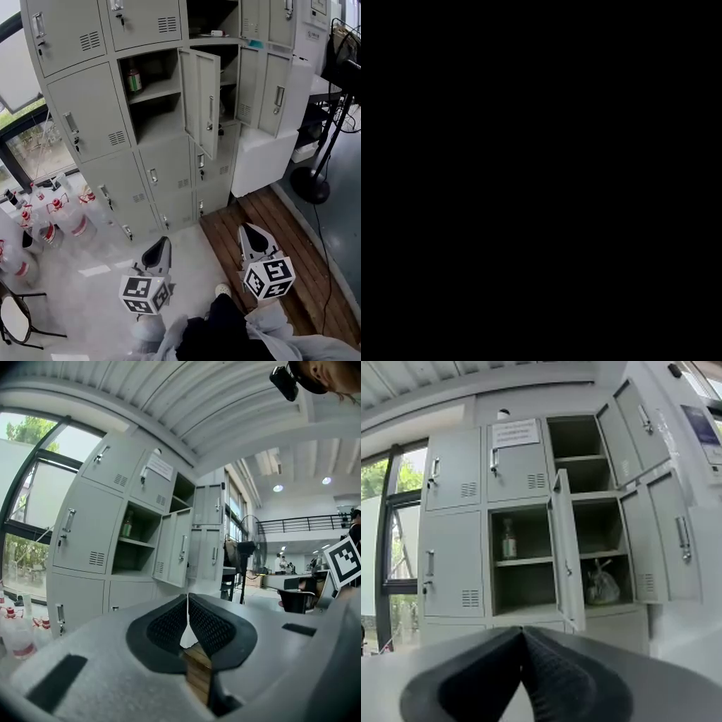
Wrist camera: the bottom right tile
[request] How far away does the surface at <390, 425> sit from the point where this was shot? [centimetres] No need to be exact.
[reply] 135 centimetres
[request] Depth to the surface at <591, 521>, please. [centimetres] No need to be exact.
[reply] 112 centimetres
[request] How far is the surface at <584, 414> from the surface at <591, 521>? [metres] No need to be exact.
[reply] 0.59 metres
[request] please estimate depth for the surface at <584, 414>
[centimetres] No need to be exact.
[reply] 82 centimetres
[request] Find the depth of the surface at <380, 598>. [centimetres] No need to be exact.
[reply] 132 centimetres
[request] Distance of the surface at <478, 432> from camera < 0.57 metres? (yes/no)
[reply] no
